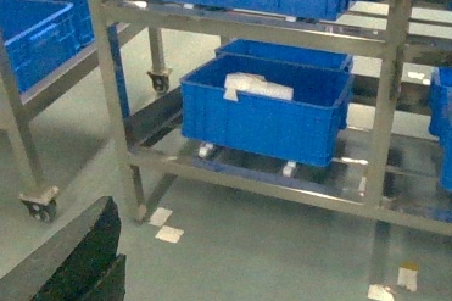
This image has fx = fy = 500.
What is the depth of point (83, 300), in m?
0.084
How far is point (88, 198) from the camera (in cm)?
152.5
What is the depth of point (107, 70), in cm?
116.5
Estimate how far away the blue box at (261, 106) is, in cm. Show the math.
Actual size ~ 41.5 cm
Opposite edges: (182, 91), (340, 121)
Size in pixels = sqrt((340 - 182)**2 + (121 - 91)**2) = 161 px
Distance from the camera = focal length * actual size / size in pixels = 500 * 41.5 / 161 = 128.9 cm
